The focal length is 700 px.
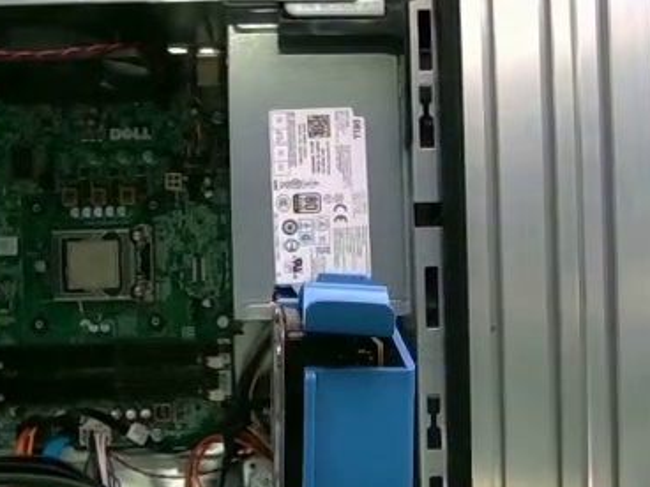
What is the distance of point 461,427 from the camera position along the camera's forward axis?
0.304 metres

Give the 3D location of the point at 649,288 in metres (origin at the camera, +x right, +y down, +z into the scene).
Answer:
(0.220, 0.031, 0.485)

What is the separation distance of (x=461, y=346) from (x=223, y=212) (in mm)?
201

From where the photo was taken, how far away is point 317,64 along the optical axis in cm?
31.4

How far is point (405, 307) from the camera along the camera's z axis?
31.3 centimetres

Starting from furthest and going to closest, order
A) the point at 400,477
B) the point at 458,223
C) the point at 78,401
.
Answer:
the point at 78,401, the point at 458,223, the point at 400,477

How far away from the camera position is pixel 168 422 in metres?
0.439

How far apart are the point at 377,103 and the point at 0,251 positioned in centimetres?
26.8

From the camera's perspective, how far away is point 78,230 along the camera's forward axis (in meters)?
0.436

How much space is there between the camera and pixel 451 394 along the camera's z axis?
0.998 ft

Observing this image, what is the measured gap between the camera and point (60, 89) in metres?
0.374

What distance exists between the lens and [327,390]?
0.127 m

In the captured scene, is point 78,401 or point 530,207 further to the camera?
point 530,207

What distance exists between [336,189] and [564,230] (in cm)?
23.0

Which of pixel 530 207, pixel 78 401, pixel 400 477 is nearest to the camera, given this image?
pixel 400 477

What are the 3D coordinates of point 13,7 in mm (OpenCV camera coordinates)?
(-132, -100, 290)

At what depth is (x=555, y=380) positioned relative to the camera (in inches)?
18.93

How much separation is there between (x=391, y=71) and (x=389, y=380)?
214 millimetres

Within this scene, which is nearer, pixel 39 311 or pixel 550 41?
pixel 39 311

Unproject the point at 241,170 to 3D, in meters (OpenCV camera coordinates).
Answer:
(-0.037, -0.032, 0.310)

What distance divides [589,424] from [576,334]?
0.063 meters

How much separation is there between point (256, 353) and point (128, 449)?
0.335ft

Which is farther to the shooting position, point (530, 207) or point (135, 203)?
point (530, 207)
